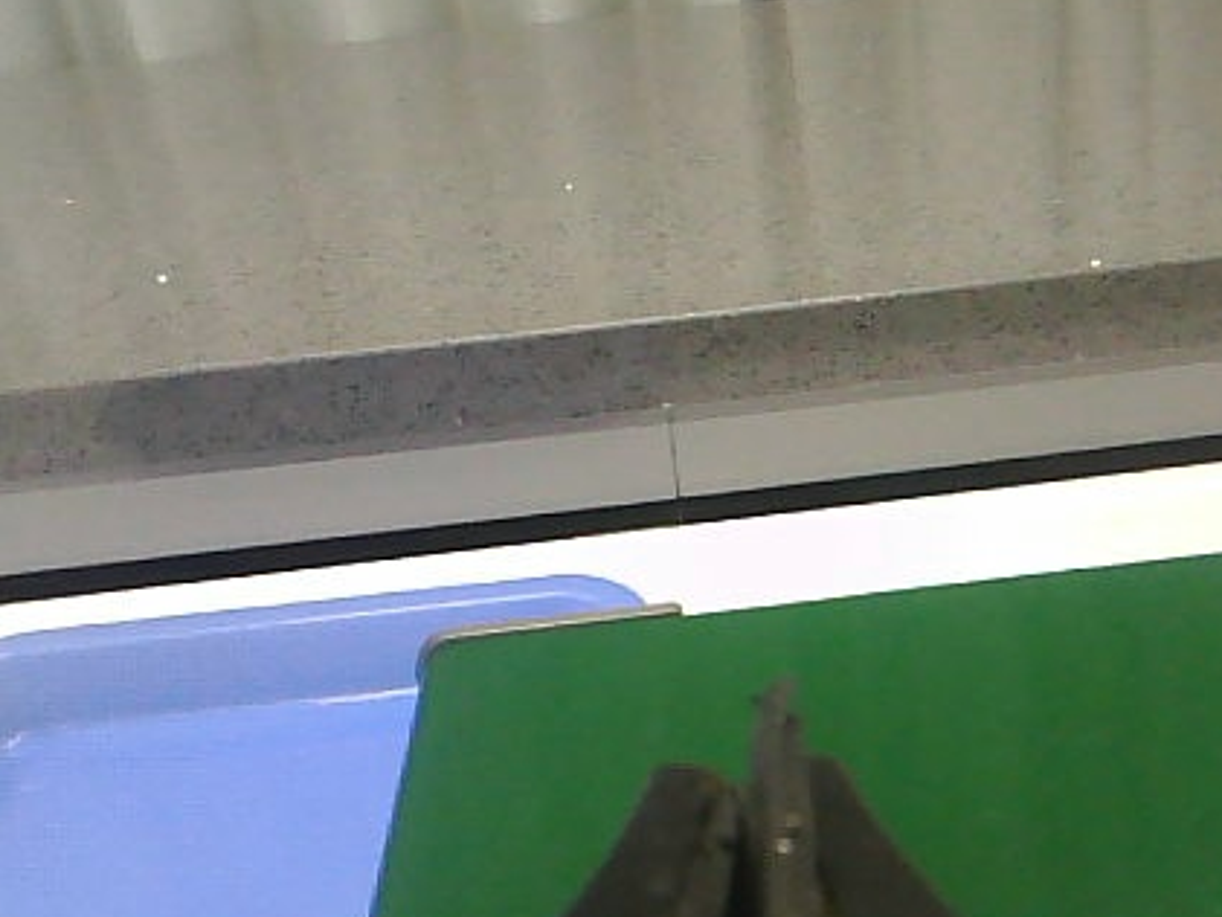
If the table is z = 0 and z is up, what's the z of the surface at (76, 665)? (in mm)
26

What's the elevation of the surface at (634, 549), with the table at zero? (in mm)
0

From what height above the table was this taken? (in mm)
315

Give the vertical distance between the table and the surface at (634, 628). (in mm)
69

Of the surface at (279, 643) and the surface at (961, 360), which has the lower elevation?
surface at (279, 643)

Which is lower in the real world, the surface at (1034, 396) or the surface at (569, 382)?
surface at (1034, 396)

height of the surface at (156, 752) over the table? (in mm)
0

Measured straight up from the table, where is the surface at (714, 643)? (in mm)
69

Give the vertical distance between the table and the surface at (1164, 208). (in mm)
89

